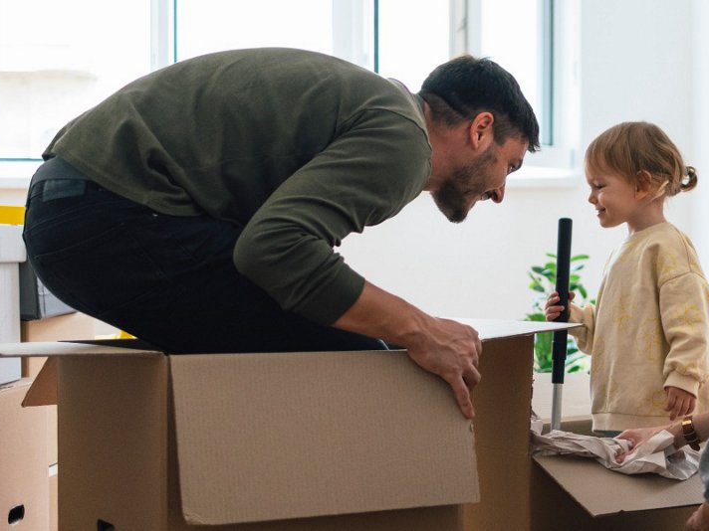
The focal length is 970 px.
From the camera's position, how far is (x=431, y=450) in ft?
3.86

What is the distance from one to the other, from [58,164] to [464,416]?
673 mm

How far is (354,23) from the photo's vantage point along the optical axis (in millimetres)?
3700

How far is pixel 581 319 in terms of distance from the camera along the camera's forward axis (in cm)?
218

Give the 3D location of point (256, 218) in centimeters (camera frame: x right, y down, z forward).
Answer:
(-12, -6, 120)

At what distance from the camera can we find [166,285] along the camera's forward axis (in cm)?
134

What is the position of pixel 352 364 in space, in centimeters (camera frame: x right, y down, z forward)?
(0, 12, 117)

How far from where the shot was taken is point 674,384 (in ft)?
5.81

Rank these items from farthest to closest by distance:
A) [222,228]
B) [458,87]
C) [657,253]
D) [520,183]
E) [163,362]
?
[520,183] → [657,253] → [458,87] → [222,228] → [163,362]

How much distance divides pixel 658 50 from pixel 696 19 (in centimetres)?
17

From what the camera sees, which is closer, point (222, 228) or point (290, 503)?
point (290, 503)

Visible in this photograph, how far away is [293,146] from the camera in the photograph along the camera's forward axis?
1367 millimetres

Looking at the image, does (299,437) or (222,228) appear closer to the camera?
(299,437)

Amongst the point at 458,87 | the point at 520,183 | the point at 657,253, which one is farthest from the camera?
the point at 520,183

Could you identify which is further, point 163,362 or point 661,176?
point 661,176

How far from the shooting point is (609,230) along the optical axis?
3.55 m

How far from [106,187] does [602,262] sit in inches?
100

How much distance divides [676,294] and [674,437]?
1.71 ft

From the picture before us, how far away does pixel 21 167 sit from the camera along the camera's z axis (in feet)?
12.4

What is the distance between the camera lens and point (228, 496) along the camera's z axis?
1.08 metres

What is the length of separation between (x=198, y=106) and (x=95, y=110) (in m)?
0.17

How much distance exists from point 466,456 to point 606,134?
3.68 ft

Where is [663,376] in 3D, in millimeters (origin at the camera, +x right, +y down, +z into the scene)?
(610, 220, 1872)
